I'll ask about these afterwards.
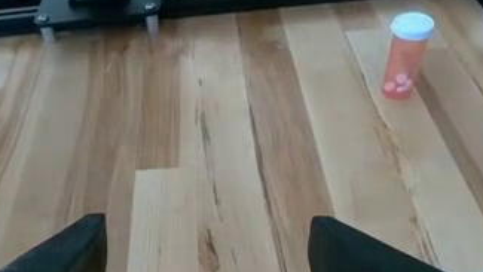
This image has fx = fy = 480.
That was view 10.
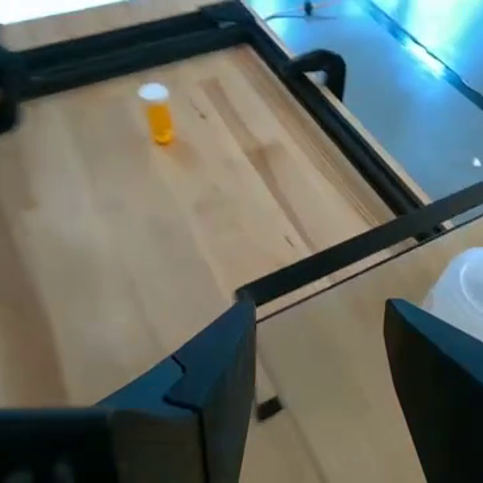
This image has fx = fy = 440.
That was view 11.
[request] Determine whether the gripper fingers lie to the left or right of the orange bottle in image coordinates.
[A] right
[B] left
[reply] A
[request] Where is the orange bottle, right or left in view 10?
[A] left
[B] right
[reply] B
